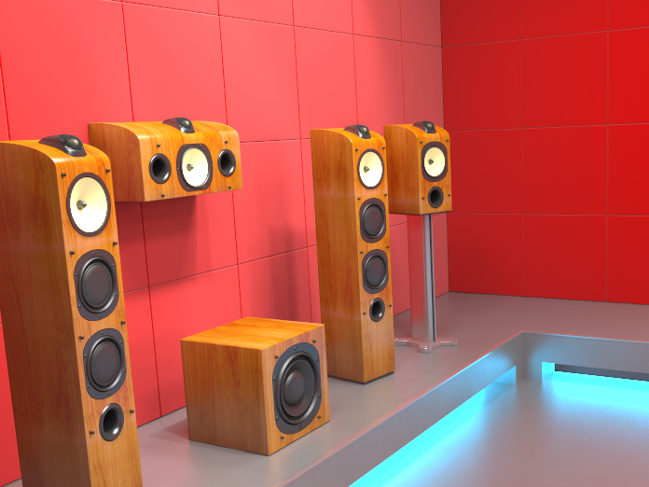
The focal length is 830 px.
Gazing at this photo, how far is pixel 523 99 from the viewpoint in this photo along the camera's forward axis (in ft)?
15.5

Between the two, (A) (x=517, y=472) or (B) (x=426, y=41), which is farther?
(B) (x=426, y=41)

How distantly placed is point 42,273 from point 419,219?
2.07m

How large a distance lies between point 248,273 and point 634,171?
227cm

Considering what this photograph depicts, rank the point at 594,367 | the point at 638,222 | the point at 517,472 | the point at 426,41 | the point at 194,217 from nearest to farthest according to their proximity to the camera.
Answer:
the point at 517,472, the point at 194,217, the point at 594,367, the point at 638,222, the point at 426,41

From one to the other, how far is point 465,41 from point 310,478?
314cm

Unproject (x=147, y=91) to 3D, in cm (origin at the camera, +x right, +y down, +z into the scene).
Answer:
(-63, -54, 304)

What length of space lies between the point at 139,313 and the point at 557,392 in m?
2.02

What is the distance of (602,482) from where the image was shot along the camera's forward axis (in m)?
2.87

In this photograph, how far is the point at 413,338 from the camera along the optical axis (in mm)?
3963

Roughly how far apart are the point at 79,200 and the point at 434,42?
3204 mm

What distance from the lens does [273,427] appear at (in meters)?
2.70

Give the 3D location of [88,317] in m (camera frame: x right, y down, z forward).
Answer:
(-0.60, 0.19, 2.14)

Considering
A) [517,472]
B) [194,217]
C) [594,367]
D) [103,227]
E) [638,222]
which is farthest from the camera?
[638,222]

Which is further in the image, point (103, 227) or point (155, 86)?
point (155, 86)

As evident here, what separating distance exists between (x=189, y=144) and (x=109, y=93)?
31 centimetres

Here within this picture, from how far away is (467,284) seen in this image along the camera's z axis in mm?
5096

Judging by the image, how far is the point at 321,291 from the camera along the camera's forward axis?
3469 mm

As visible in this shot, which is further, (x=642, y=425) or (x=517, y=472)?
(x=642, y=425)

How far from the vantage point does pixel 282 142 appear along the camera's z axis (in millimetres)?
3705

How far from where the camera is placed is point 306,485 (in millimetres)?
2551

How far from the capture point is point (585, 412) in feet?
11.7

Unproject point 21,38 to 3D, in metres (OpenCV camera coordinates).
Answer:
(-0.92, -0.62, 2.62)
